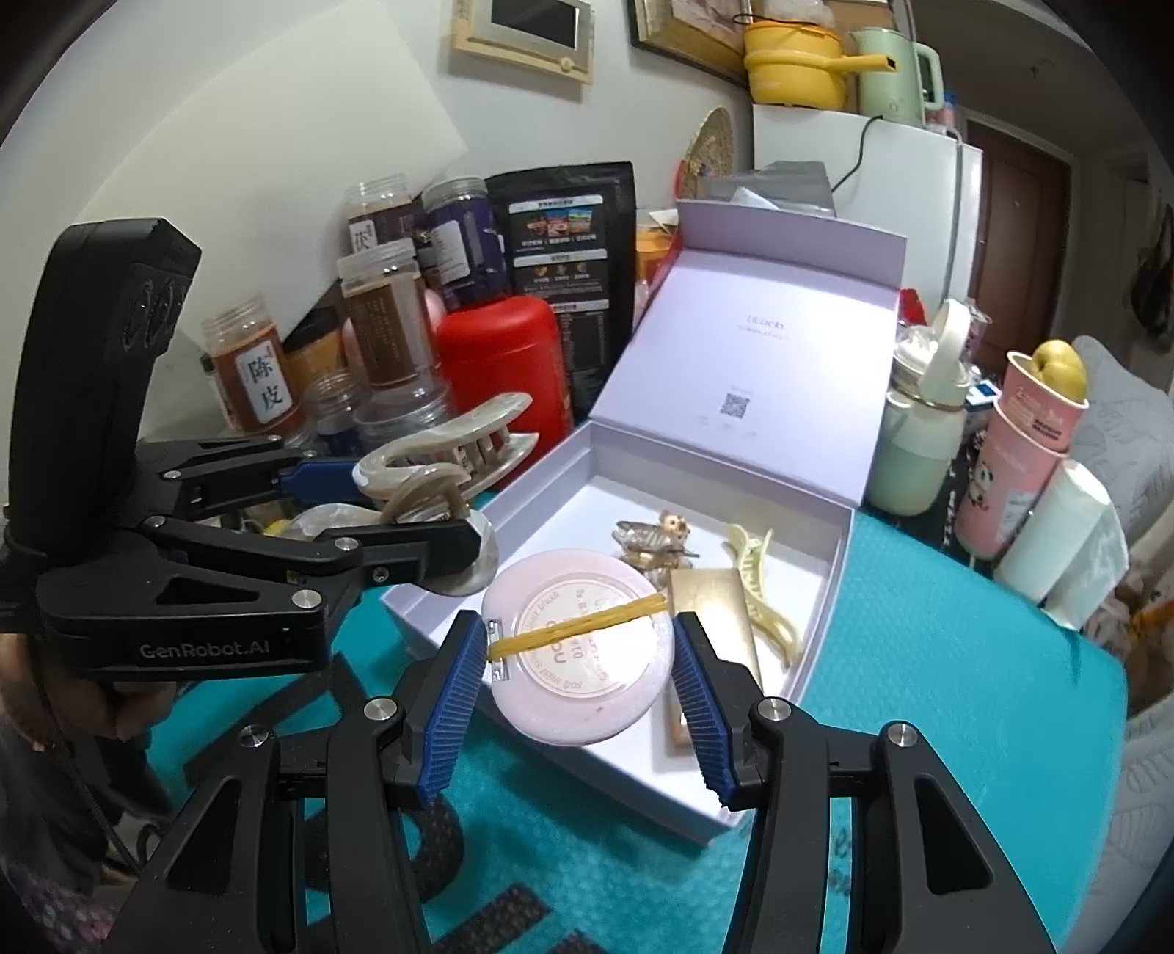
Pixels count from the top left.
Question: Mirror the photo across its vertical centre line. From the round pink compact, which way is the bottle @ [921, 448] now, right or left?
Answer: Left.

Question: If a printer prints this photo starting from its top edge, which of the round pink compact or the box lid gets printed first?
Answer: The box lid.

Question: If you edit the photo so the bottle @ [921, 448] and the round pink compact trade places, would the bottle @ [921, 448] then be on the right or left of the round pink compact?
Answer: Left.

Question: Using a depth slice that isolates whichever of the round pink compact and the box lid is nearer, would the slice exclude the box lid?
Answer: Yes.

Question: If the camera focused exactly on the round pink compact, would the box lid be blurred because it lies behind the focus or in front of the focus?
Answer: Behind the focus.

